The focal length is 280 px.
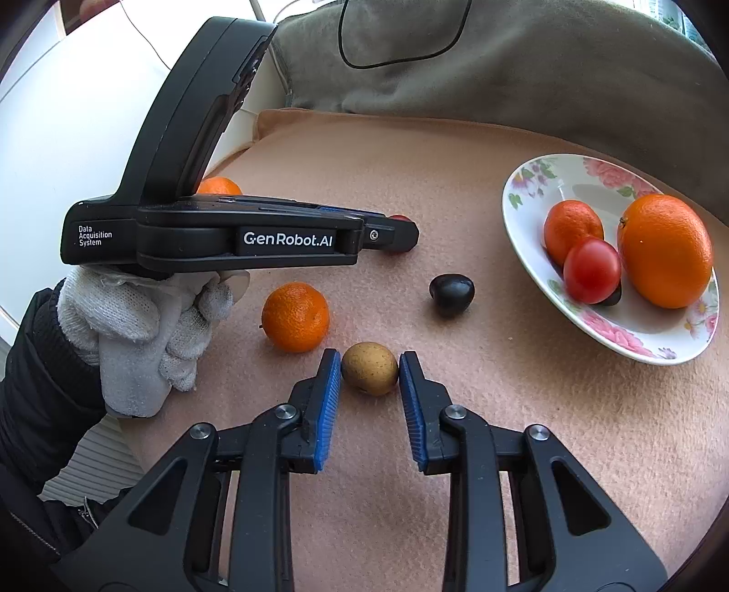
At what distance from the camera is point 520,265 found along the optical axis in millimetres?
154

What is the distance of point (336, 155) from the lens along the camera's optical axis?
0.298 m

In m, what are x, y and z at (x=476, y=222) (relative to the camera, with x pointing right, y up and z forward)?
(0.078, 0.046, 0.185)

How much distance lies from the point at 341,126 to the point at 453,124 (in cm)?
16.3

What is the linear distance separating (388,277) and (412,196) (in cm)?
8.4

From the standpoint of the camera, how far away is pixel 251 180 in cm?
32.0

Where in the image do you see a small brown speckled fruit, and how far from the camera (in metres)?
[370, 368], 0.116 metres

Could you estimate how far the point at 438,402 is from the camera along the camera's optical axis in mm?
85

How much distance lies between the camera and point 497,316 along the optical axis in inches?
5.45

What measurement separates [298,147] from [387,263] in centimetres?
26.2

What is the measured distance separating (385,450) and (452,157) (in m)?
0.251

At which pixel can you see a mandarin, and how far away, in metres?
[296,316], 0.134 metres

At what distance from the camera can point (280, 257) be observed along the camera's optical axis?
87 millimetres

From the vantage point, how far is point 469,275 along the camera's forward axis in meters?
0.160

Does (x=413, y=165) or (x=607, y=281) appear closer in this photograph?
(x=607, y=281)

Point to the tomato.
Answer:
(400, 217)

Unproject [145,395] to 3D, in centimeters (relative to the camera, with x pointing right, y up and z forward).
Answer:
(-12.3, -6.0, 11.2)

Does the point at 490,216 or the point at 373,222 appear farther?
the point at 490,216

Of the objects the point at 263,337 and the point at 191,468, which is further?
the point at 263,337

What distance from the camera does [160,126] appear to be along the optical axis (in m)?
0.063
